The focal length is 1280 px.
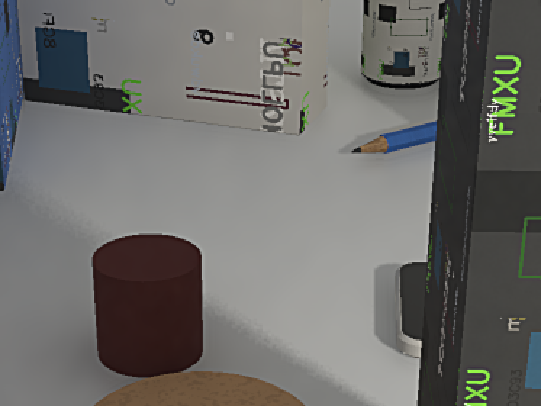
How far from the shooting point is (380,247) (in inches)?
23.93

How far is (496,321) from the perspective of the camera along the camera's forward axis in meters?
0.278

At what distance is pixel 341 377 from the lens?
0.499m

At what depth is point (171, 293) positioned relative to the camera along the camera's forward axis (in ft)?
1.594

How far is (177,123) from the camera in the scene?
2.497 ft
